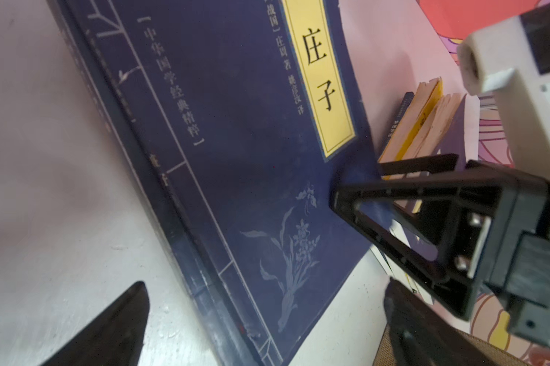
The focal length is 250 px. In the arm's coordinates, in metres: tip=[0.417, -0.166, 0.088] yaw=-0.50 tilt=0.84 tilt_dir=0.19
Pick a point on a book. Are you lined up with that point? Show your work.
Book: pixel (212, 58)
Going straight down, the gripper lands at: (226, 272)
Offset right in the image ≈ -0.011 m
Offset up in the image ≈ 0.091 m
Image right, in the arm's axes = (cos(yaw), sin(yaw)) = (cos(-0.50), sin(-0.50)) = (0.878, -0.479)
Image up, in the arm's axes = (-sin(yaw), cos(yaw)) = (0.479, 0.878)
Move = offset right * image right + offset up * image up = -0.011 * (0.878, -0.479) + 0.091 * (0.479, 0.878) = (0.034, 0.085) m
Target = tip + move = (0.417, -0.166) + (0.034, 0.085) = (0.451, -0.081) m
Distance to move = sqrt(0.034^2 + 0.085^2) = 0.092 m
Lined up (within 0.02 m)? 0.092 >= 0.02, so no
